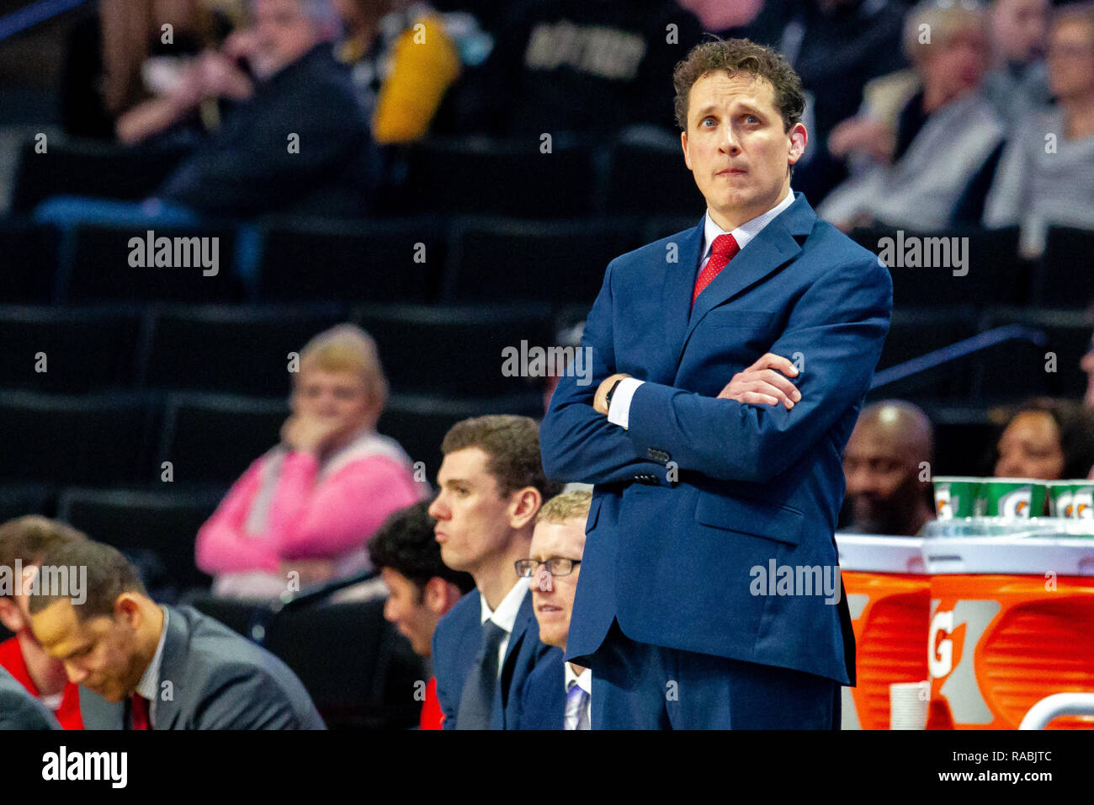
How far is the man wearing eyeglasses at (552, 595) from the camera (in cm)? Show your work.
Edge pixels: (557, 495), (555, 730)
Real span ≈ 33.6 cm
Span in the image = √((557 - 555)² + (730 - 495)²) = 235 px
Focal length ≈ 3280 px
Depth = focal length · real span / span in the image = 3280 · 33.6 / 235 = 469.0 cm
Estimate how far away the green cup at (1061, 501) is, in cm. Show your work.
Edge pixels: (1061, 481), (1061, 518)
Real span ≈ 5.4 cm
Span in the image = 518 - 481 = 37 px
Depth = focal length · real span / span in the image = 3280 · 5.4 / 37 = 478.7 cm
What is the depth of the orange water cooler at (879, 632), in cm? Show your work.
Edge pixels: (882, 535), (887, 730)
Real span ≈ 27.8 cm
Span in the image = √((887 - 882)² + (730 - 535)²) = 195 px
Depth = focal length · real span / span in the image = 3280 · 27.8 / 195 = 467.6 cm
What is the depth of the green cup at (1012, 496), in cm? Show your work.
Edge pixels: (985, 497), (1046, 499)
Real span ≈ 9.0 cm
Span in the image = √((1046 - 985)² + (499 - 497)²) = 61 px
Depth = focal length · real span / span in the image = 3280 · 9.0 / 61 = 483.9 cm
